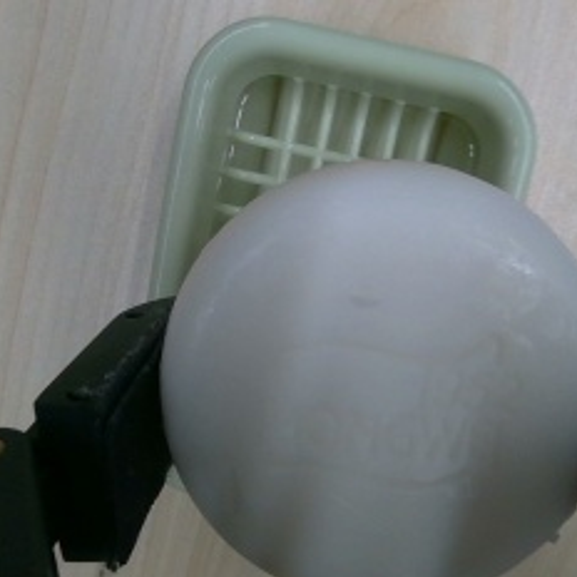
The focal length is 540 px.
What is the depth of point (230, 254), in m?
0.073
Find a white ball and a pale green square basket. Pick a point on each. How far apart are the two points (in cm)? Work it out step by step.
White ball: at (386, 359), depth ≈ 6.9 cm
Pale green square basket: at (309, 95), depth ≈ 14.1 cm
Offset in the image plane ≈ 6.2 cm
Depth offset = 14.1 − 6.9 = 7.2 cm
Straight-line distance = √(offset in the image plane² + depth offset²) = √(6.2² + 7.2²) = 9.5 cm
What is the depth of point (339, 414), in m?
0.071
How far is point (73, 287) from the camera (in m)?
0.167
